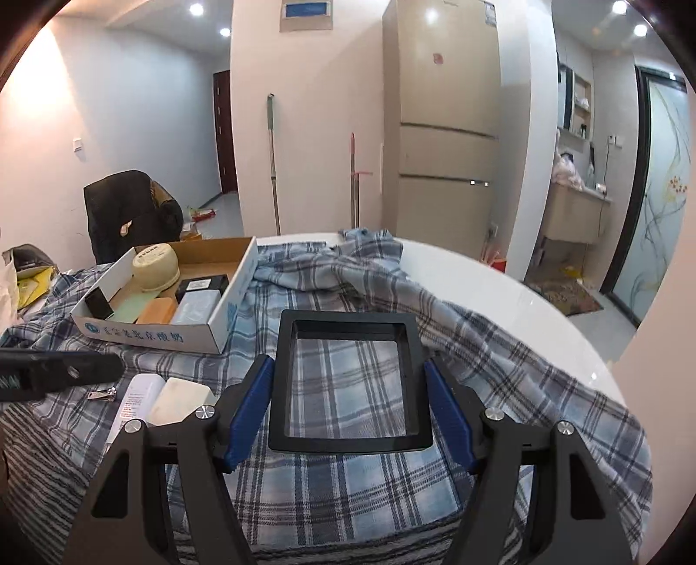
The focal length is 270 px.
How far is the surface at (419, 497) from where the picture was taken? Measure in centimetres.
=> approximately 12.7 centimetres
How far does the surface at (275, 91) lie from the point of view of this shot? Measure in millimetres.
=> approximately 1234 millimetres
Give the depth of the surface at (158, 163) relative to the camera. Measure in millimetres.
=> approximately 2105 millimetres
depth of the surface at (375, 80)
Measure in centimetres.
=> approximately 122.6 centimetres
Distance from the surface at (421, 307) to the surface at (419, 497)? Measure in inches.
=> approximately 6.1 inches
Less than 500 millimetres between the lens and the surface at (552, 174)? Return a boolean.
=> false
